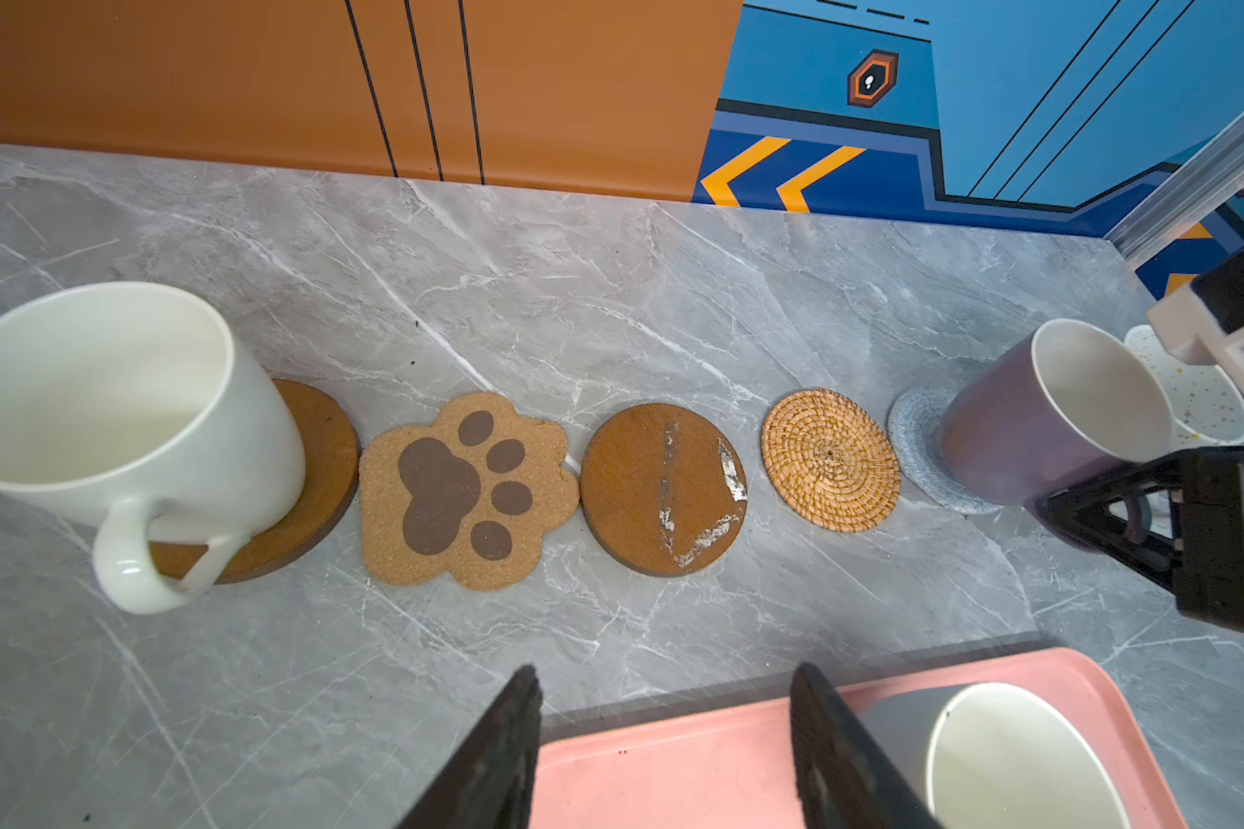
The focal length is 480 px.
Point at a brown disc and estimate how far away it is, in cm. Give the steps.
Location: (663, 479)
Edges: (663, 404), (663, 576)
Size in pixels = 576 - 404 = 172 px
Actual size ~ 10.8 cm
Distance = focal length * actual size / size in pixels = 480 * 10.8 / 172 = 30.1 cm
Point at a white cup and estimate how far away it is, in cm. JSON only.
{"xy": [207, 476], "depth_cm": 18.3}
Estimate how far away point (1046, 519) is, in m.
0.29
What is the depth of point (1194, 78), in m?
0.47
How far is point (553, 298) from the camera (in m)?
0.38
